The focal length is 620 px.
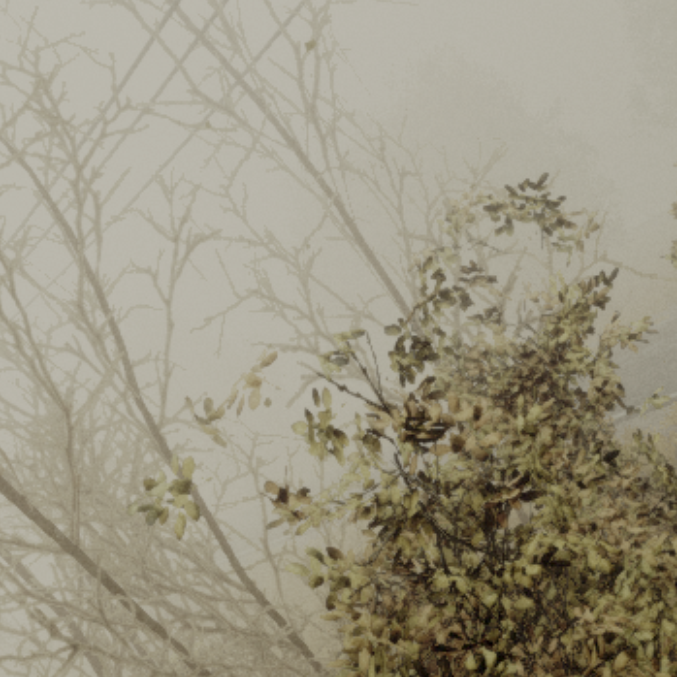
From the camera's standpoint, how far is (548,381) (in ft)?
16.3

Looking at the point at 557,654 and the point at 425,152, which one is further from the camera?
the point at 425,152

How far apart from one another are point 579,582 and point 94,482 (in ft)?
17.1

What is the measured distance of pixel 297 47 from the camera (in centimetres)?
939

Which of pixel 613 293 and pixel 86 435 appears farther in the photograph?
pixel 613 293

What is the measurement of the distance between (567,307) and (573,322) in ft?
0.44

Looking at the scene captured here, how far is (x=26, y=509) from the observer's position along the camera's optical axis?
195 inches

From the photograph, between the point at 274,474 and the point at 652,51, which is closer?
the point at 652,51

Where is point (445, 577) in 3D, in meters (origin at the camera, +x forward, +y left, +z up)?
(3.16, -0.57, -1.25)

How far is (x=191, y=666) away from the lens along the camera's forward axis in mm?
5588

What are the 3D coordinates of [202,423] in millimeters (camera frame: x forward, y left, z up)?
(3221, 644, -428)

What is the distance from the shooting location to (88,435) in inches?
289

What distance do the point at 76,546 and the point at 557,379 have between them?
413 cm

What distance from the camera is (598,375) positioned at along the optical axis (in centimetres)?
479

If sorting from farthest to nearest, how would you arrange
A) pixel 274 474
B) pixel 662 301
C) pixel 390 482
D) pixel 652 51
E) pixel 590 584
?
pixel 274 474
pixel 652 51
pixel 662 301
pixel 590 584
pixel 390 482

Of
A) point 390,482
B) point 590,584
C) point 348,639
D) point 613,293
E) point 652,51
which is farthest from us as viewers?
point 652,51

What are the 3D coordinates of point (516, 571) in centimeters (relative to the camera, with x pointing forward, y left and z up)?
(348, -106, -137)

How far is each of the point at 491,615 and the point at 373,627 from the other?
2.36ft
